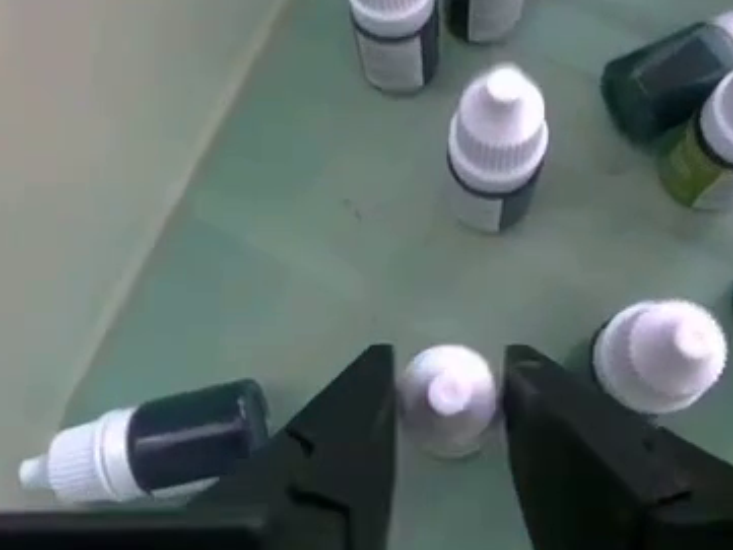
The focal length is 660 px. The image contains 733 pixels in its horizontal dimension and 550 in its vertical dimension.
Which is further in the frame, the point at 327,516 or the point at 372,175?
the point at 372,175

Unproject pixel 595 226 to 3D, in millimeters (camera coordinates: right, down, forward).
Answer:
(52, -11, 145)

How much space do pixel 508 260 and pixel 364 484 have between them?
89 millimetres

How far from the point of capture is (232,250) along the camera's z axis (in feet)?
0.50

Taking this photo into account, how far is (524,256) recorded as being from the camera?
0.478ft

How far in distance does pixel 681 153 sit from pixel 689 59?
0.02 meters

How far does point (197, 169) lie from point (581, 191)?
0.09 metres

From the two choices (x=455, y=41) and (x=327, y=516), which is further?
(x=455, y=41)

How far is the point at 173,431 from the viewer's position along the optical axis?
0.416 feet

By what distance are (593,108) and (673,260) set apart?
40mm

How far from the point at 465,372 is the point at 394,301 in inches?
1.96

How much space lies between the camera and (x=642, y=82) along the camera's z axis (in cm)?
13.1

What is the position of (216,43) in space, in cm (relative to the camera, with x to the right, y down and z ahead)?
(-3.7, -5.7, 16.3)

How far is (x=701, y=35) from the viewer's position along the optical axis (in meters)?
0.13

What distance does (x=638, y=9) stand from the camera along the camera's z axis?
0.506ft

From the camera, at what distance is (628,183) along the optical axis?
14.6 cm

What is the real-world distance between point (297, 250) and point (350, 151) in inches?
1.06

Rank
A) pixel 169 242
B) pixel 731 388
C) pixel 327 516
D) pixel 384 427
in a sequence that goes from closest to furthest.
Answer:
pixel 327 516 < pixel 384 427 < pixel 731 388 < pixel 169 242

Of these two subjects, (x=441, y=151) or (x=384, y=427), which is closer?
(x=384, y=427)

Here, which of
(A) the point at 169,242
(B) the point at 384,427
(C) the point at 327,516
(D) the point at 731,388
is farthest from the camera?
(A) the point at 169,242

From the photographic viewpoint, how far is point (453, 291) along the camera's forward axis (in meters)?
0.15

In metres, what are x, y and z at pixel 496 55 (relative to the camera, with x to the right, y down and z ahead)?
(0.032, -0.053, 0.156)

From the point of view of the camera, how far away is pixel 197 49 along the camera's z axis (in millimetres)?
161
